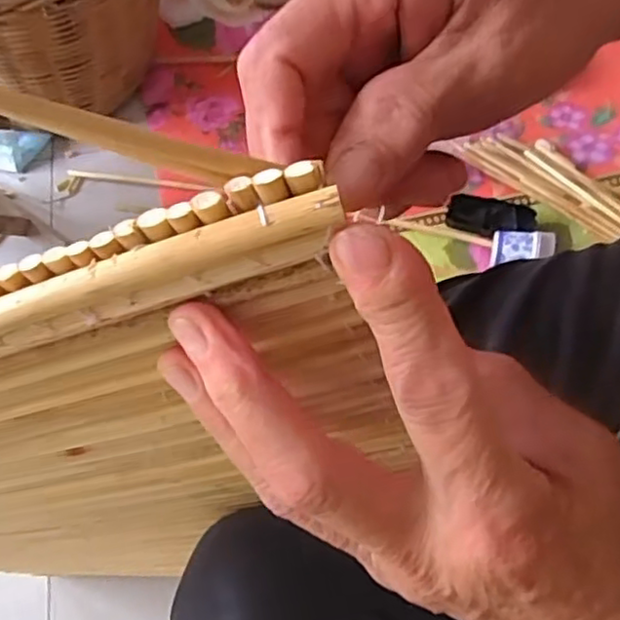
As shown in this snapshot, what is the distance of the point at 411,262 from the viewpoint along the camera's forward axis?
15.3cm

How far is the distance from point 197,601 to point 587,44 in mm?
264

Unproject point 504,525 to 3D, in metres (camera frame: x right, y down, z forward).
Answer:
(0.047, 0.055, 0.164)

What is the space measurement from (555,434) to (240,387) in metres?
0.096

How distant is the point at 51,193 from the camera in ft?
3.051

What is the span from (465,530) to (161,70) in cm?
104.3

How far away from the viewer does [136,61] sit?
3.198ft

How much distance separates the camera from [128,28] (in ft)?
2.996

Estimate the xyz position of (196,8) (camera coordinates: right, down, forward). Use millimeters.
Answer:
(-205, -508, 1150)

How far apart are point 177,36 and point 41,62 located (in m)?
0.304

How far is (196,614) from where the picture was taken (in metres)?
0.284

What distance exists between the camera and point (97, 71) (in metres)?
0.922

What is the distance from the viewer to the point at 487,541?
16.4 centimetres

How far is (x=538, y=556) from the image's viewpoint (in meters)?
0.166

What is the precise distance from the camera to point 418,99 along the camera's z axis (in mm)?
188

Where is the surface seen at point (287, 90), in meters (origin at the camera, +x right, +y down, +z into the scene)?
(-0.008, -0.058, 0.182)
